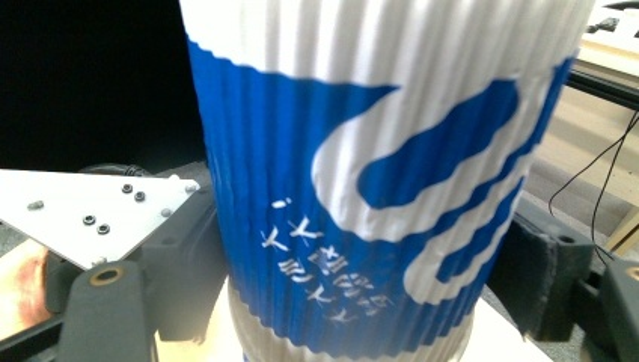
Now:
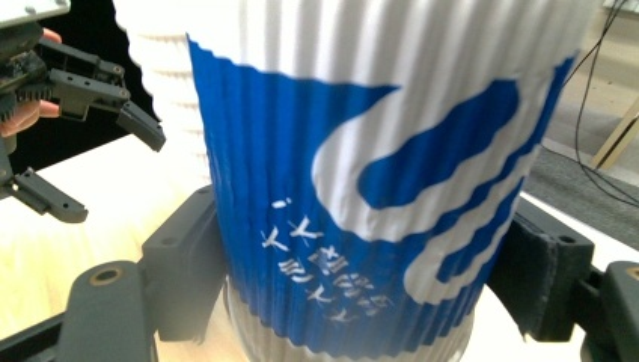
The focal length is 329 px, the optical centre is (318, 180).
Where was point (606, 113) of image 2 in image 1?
[624, 199]
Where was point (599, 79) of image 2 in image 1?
[621, 168]
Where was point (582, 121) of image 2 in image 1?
[601, 200]
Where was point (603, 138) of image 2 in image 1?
[618, 216]
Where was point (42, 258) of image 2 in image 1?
out of view
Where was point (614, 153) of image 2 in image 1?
[630, 239]
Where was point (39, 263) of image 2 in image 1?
out of view
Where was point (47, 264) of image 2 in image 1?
out of view
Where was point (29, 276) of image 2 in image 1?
out of view
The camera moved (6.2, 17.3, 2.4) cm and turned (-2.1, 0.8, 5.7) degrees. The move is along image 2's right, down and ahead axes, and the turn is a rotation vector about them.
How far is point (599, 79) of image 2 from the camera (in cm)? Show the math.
In image 1: (621, 168)
Lens distortion: small
Without the rotation = (621, 168) rotated by (2.1, -0.8, -5.7) degrees = (610, 127)
Disparity in y = 127 − 79 = 48 px
Pixels from centre = 127 − 180 = -53 px
Depth = (focal length × move down − pixels from centre × move ahead) / disparity = (329 × 17.3 − (-53) × 2.4) / 48 = (5691.7 − (-127.2)) / 48 = 5818.9 / 48 = 121.2 cm
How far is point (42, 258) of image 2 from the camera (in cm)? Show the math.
In image 1: out of view, so can't triangulate
Estimated depth ≈ 37.9 cm
